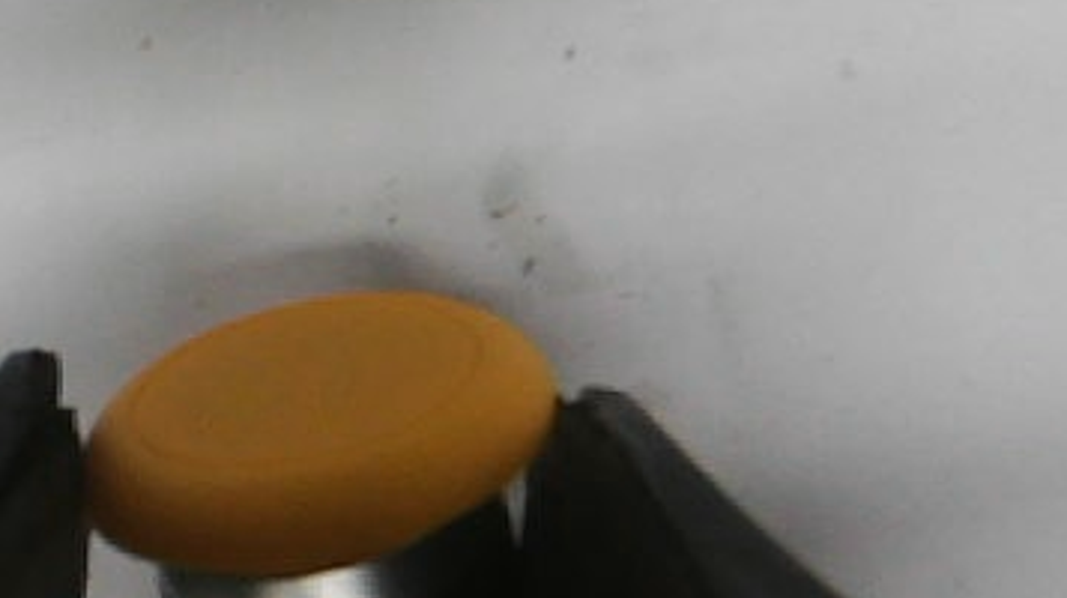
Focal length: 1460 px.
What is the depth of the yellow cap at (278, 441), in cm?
11.8
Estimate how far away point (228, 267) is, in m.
0.15
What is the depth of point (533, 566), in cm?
11.8
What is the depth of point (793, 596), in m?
0.09
